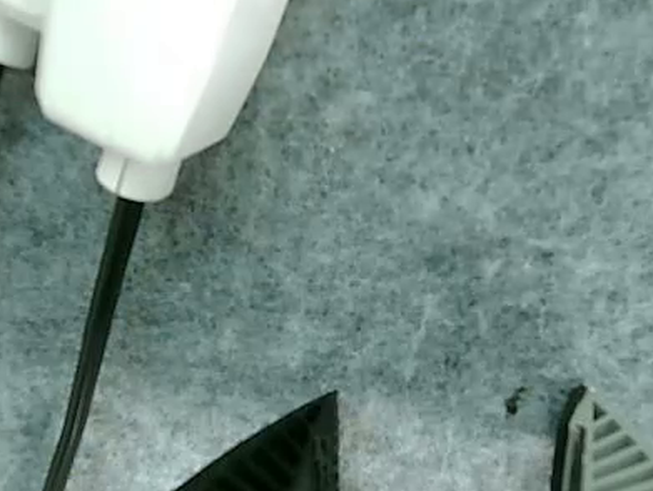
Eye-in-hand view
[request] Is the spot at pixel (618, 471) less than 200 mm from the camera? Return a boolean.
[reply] True
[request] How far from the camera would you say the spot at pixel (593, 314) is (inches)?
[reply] 4.5 in
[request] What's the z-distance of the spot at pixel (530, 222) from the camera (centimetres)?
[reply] 11.2 cm
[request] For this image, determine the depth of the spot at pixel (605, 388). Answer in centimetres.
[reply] 11.6 cm
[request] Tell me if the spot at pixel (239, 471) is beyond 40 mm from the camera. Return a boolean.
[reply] True
